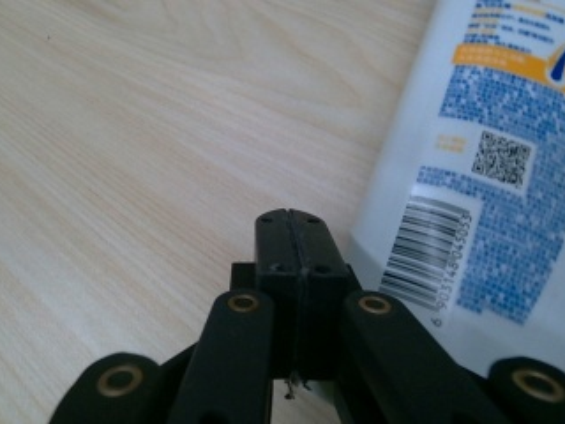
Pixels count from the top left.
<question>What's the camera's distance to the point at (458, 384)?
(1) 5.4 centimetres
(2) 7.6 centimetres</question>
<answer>1</answer>
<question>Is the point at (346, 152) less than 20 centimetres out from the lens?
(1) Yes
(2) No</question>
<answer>1</answer>
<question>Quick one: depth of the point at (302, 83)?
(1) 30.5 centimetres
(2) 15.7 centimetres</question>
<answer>2</answer>
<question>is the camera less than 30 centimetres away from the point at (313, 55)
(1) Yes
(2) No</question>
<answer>1</answer>
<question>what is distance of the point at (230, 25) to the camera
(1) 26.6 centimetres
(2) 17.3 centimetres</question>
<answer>2</answer>
